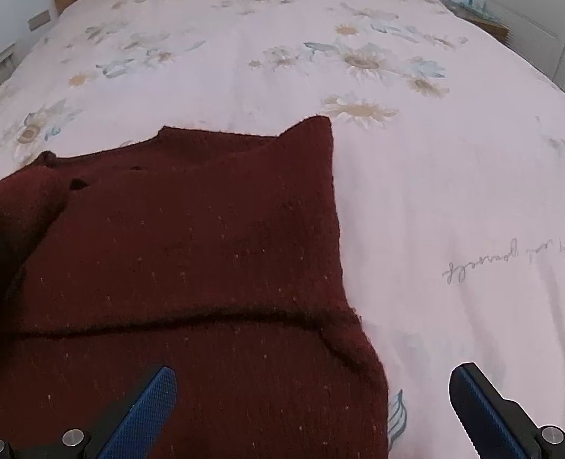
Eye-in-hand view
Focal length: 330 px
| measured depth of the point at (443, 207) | 25 cm |
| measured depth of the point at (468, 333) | 18 cm |
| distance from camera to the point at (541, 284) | 20 cm |
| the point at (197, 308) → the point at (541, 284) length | 26 cm |
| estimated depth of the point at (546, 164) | 29 cm |
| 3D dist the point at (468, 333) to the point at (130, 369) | 22 cm |
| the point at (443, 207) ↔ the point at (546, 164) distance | 18 cm |
